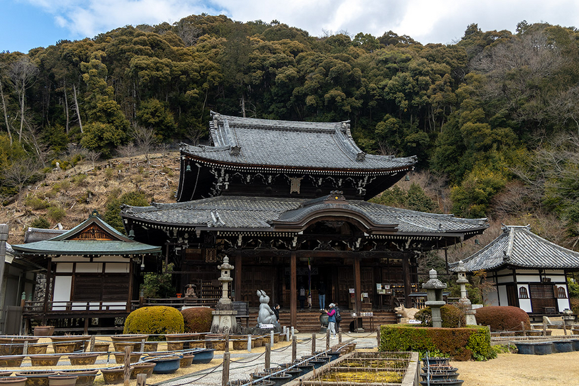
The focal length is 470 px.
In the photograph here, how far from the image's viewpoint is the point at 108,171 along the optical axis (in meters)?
45.8

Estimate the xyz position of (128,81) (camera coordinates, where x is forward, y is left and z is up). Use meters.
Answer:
(56.63, 19.66, 13.69)

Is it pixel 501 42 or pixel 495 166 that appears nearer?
pixel 495 166

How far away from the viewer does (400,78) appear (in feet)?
178

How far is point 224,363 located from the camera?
23.3ft

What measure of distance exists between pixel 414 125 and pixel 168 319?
1771 inches

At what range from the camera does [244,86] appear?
2300 inches

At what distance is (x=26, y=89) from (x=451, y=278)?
52191 millimetres

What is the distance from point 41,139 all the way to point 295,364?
179 feet

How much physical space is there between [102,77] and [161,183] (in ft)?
59.2

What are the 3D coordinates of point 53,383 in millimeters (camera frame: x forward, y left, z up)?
(8717, 4330, -3484)

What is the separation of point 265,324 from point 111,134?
39394mm

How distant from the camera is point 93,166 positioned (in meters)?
47.7

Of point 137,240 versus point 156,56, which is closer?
point 137,240

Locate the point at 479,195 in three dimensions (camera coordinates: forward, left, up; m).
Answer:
(40.80, -16.59, -0.17)

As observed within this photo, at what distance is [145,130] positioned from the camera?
52861 millimetres

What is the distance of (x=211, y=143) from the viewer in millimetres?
29008

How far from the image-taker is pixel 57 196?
43201 mm

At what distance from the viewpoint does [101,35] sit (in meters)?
62.2

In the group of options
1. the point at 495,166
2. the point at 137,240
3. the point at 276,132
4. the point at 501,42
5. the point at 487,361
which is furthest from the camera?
the point at 501,42

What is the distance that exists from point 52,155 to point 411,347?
161ft

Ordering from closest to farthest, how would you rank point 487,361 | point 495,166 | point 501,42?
point 487,361 → point 495,166 → point 501,42

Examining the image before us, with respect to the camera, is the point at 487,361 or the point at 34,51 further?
the point at 34,51
